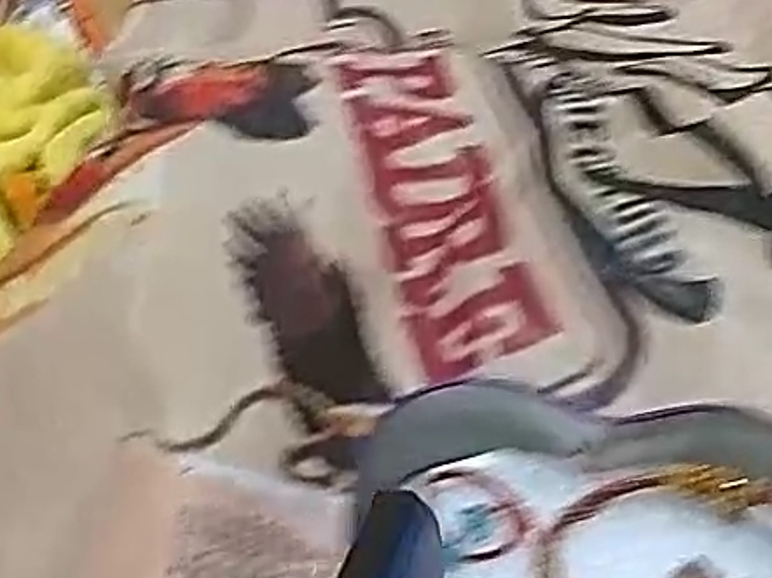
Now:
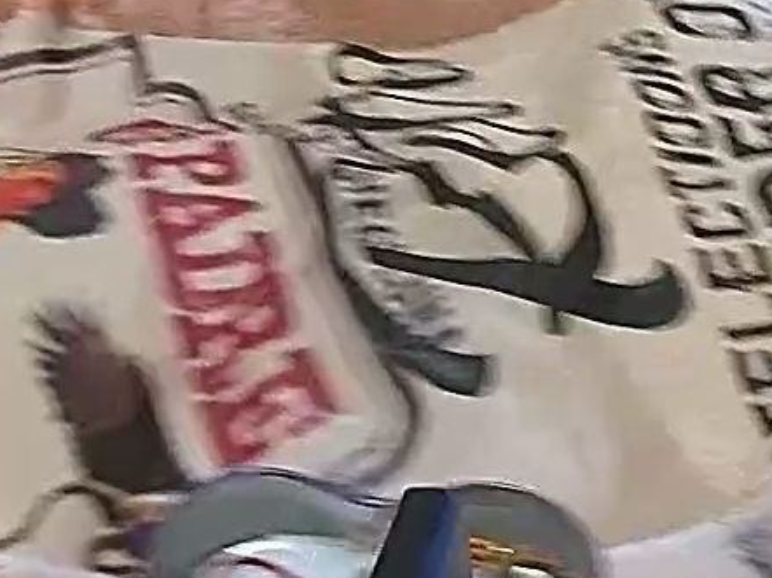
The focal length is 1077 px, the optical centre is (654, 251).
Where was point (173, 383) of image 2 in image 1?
[379, 293]
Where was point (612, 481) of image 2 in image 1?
out of view
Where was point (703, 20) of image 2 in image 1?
out of view
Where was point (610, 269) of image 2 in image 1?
out of view
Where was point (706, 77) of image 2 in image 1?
out of view
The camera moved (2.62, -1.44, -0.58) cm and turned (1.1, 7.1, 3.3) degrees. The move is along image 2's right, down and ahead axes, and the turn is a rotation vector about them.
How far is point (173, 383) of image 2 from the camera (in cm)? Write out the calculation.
Match in image 1: (379, 293)
Lens distortion: too large to triangulate
Estimated depth ~ 27.1 cm
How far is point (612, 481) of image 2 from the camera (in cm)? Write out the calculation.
Match in image 1: out of view, so can't triangulate
Estimated depth ~ 27.9 cm
